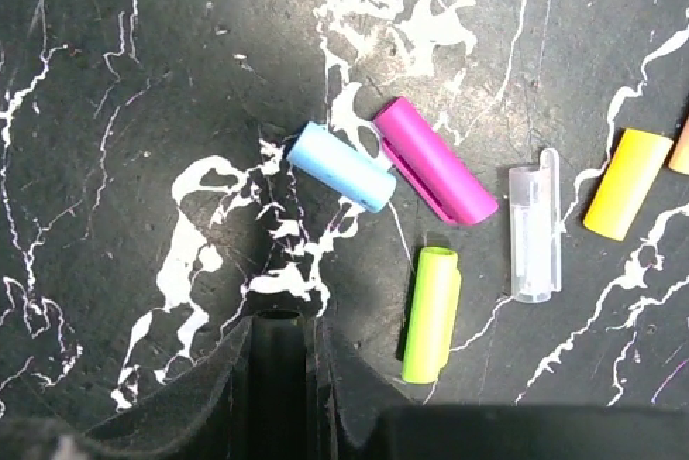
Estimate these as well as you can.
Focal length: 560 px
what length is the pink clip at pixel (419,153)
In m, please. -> About 0.042m.
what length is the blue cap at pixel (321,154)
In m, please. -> About 0.030m.
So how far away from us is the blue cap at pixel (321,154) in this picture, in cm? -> That's 15.3cm.
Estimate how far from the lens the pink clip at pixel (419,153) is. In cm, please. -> 15.1cm from the camera.
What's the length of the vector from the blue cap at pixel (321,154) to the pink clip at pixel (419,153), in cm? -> About 2.6cm apart.
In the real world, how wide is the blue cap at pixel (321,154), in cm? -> Maybe 1.2cm.
